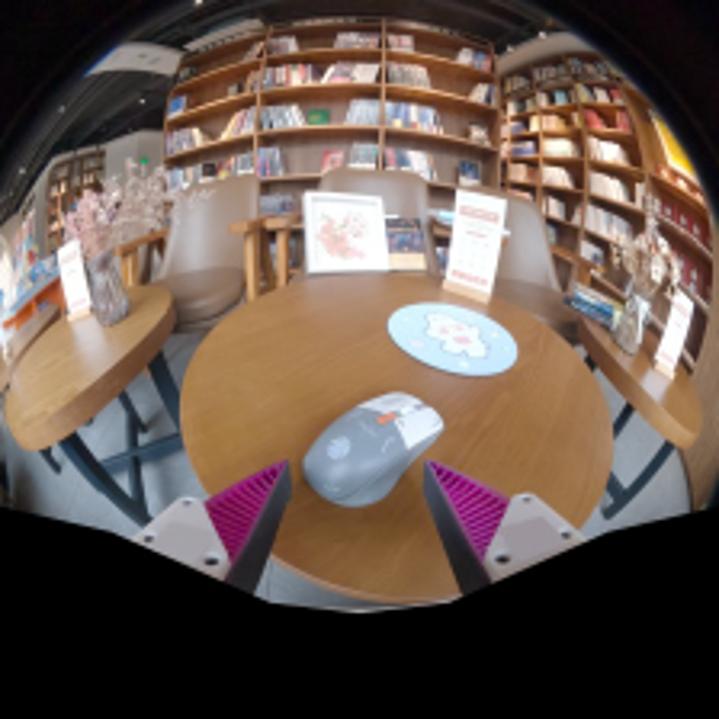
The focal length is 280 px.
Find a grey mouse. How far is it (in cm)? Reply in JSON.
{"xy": [357, 460], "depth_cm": 18.3}
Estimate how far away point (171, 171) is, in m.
1.42
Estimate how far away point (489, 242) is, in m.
0.46
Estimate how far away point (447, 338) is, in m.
0.39
